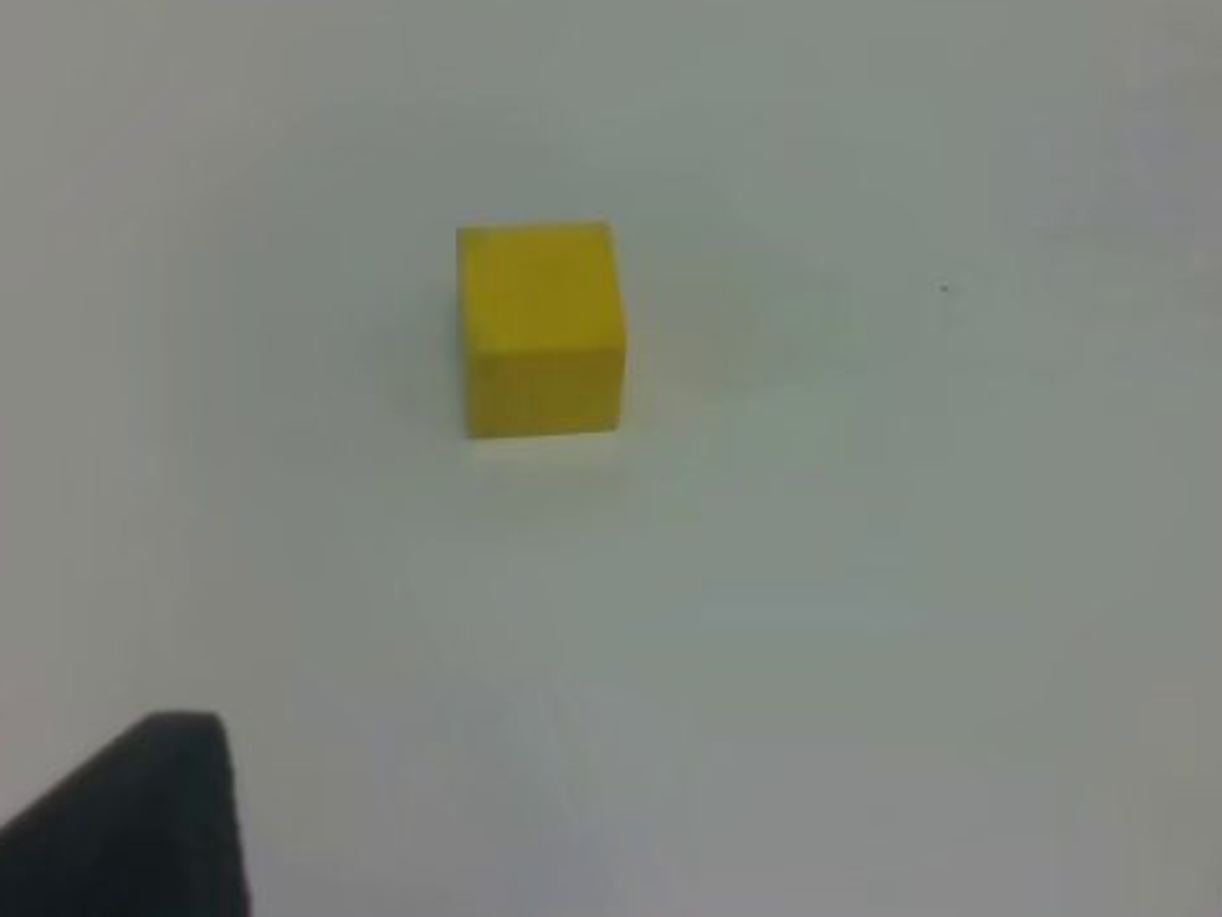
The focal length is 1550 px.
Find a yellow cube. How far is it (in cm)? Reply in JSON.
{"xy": [544, 326], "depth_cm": 37.7}
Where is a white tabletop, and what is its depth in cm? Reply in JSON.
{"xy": [1036, 528], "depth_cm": 39.6}
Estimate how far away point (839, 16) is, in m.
0.495
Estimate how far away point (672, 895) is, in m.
0.339
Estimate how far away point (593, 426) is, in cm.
40.2
